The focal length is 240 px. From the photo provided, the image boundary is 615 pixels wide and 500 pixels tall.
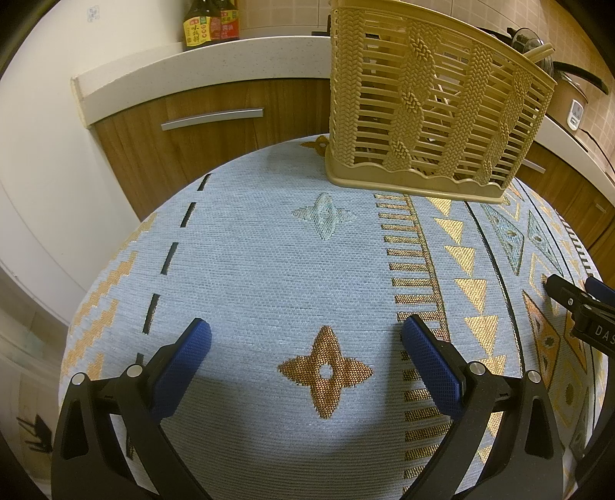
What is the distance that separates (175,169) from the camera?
30.8 cm

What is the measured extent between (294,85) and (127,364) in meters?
0.29

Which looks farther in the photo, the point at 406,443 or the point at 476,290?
the point at 476,290

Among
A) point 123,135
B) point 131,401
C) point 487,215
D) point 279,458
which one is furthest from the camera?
point 123,135

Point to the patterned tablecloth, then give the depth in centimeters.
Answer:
(250, 277), 13.3 centimeters

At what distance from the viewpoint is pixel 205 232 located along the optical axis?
0.15m

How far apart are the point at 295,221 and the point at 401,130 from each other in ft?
0.32

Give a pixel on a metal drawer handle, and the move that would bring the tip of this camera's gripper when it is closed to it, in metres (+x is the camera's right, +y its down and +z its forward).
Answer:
(211, 119), offset (-0.118, -0.204, 0.109)

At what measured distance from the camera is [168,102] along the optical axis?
215mm

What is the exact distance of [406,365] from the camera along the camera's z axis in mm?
102

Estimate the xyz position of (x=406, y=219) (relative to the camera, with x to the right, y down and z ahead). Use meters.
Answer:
(0.072, -0.027, 0.159)

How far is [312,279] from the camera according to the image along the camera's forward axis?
13.2 centimetres

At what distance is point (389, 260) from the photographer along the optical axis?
13.9 cm

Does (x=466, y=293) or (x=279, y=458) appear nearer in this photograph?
(x=279, y=458)

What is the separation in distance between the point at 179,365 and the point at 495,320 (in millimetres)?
173

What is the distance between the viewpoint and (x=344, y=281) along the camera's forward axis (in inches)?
5.18

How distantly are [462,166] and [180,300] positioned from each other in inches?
8.90

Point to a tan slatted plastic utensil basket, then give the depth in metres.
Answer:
(430, 103), 0.114 metres

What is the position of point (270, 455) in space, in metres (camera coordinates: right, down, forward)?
(-0.017, 0.090, 0.078)

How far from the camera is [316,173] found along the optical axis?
190 millimetres
